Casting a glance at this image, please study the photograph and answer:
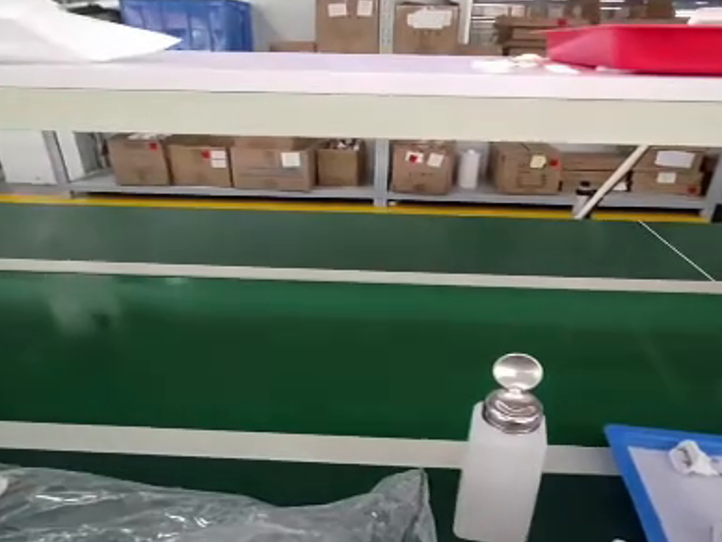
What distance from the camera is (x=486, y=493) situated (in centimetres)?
45.4

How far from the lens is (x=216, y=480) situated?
2.029 ft

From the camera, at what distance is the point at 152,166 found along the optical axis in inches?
136.09

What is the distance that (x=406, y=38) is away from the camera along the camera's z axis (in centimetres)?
274.4

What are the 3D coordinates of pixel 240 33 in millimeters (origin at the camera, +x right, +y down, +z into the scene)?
(-623, -1634, 2910)

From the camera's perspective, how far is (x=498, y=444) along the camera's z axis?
1.398ft

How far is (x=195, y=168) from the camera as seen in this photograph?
3412 millimetres

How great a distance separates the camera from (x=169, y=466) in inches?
24.35

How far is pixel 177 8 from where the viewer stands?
2.69 metres

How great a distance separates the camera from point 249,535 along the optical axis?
0.42 metres
